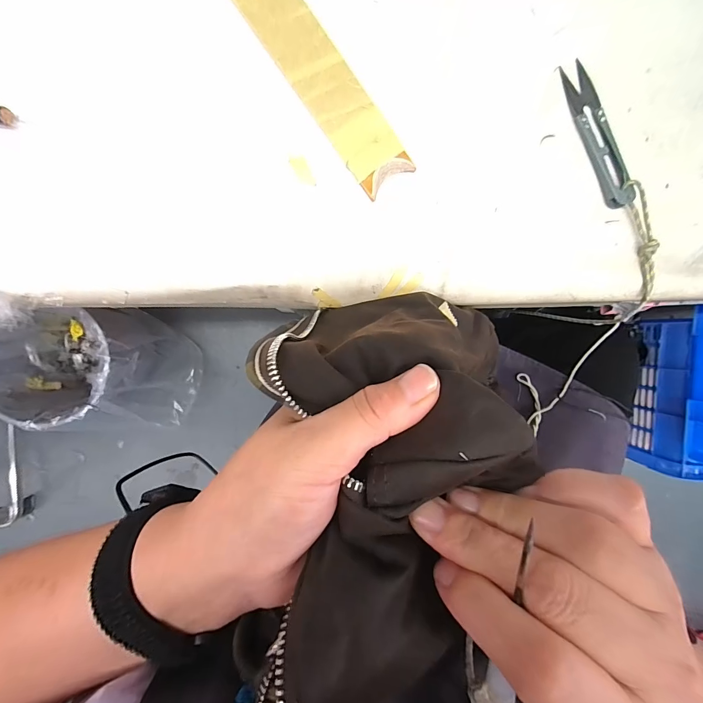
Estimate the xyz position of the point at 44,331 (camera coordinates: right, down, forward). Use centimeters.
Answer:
(-71.2, -4.7, 79.2)

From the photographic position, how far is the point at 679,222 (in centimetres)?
25.5

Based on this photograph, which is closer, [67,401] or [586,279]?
[586,279]

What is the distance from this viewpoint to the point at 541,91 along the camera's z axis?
0.236 meters

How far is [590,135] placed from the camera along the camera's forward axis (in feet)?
0.780

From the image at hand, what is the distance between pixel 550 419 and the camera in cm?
39.2

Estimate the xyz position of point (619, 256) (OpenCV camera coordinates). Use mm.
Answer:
(196, -69, 249)

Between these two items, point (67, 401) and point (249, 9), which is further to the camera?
point (67, 401)

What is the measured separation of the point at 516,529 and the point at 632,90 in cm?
31.5

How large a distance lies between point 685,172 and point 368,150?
23.9cm

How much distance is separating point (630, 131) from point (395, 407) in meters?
0.285

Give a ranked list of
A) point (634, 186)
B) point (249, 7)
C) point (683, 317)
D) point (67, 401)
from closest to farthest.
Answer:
point (249, 7) → point (634, 186) → point (683, 317) → point (67, 401)

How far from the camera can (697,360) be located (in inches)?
25.96

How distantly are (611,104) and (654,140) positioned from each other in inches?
1.62

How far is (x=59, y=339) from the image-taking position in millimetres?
835

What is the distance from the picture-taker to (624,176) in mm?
240

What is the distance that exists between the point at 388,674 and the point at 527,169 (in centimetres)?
28.7

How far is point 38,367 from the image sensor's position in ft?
2.579

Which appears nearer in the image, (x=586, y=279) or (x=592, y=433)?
(x=586, y=279)

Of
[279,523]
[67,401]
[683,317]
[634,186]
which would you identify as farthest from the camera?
[67,401]

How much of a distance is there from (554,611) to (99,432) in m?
1.277

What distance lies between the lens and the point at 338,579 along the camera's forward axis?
0.396 ft

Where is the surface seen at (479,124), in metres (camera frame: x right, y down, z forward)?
(0.088, -0.156, 0.235)
